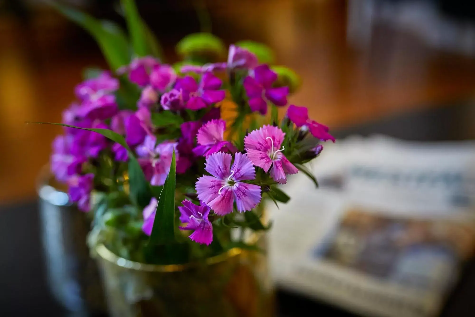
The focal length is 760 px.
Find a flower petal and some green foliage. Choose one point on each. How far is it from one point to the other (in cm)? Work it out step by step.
Flower petal: at (246, 195), depth: about 29.6 cm
Green foliage: at (165, 211), depth: about 31.6 cm
Difference across the image: about 3.4 cm
Depth difference = 31.6 - 29.6 = 2.0 cm
Straight-line distance = sqrt(difference across the image^2 + depth difference^2) = sqrt(3.4^2 + 2.0^2) = 3.9 cm
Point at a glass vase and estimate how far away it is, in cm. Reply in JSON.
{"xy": [188, 286], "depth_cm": 38.5}
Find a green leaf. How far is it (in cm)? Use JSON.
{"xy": [134, 167], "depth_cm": 34.3}
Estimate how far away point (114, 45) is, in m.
0.448
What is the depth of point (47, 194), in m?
0.488
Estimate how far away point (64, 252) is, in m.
0.491
